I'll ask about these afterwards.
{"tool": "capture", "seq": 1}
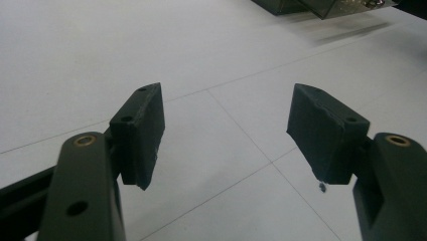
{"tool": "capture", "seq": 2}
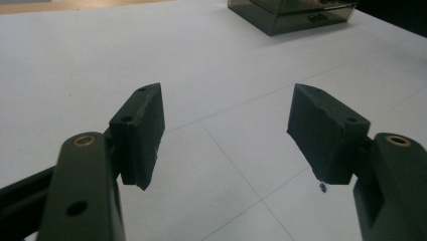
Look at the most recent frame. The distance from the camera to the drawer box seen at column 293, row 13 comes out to 359 mm.
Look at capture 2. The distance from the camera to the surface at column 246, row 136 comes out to 209 mm.
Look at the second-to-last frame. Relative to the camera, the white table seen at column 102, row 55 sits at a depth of 225 mm.
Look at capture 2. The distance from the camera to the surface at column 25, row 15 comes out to 311 mm.
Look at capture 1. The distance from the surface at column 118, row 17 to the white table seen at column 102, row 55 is 91 mm.
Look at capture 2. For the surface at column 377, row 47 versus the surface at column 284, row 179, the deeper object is the surface at column 377, row 47.
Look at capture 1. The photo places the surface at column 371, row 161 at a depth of 70 mm.
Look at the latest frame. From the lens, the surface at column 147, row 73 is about 255 mm away.
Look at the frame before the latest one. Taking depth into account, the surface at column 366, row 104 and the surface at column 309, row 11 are 247 mm apart.
